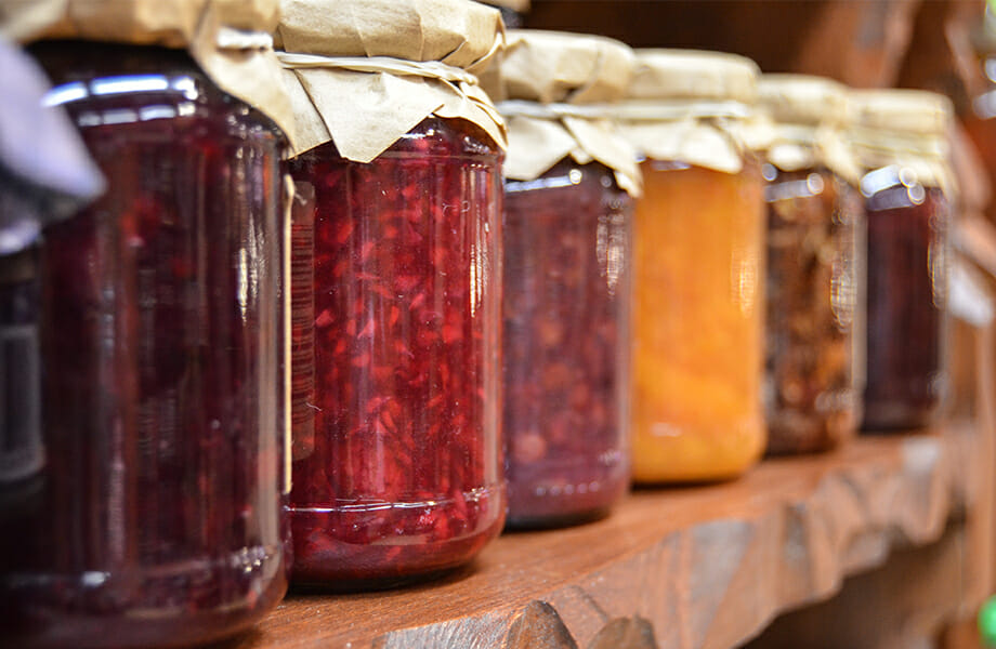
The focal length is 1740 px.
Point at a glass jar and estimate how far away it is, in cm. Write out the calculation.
Position in the image: (400, 360)
Opposite edges: (383, 584), (416, 127)
Apparent span = √((416 − 383)² + (584 − 127)²) = 458 px
Actual span ≈ 11.2 cm
Depth = focal length × actual span ÷ apparent span = 1740 × 11.2 ÷ 458 = 42.6 cm
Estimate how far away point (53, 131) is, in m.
0.350
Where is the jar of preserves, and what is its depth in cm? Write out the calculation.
Position in the image: (566, 277)
Opposite edges: (562, 524), (566, 35)
Apparent span = √((566 − 562)² + (524 − 35)²) = 489 px
Actual span ≈ 14.0 cm
Depth = focal length × actual span ÷ apparent span = 1740 × 14.0 ÷ 489 = 49.8 cm
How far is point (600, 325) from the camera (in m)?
0.507
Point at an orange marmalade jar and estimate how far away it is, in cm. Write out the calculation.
Position in the image: (697, 267)
Opposite edges: (694, 53), (697, 478)
Apparent span = √((697 − 694)² + (478 − 53)²) = 425 px
Actual span ≈ 13.8 cm
Depth = focal length × actual span ÷ apparent span = 1740 × 13.8 ÷ 425 = 56.5 cm
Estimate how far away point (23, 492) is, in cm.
35.4
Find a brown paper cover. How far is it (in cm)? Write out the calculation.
Position in the image: (692, 107)
Opposite edges: (627, 94), (762, 123)
Apparent span = √((762 − 627)² + (123 − 94)²) = 138 px
Actual span ≈ 4.4 cm
Depth = focal length × actual span ÷ apparent span = 1740 × 4.4 ÷ 138 = 55.5 cm
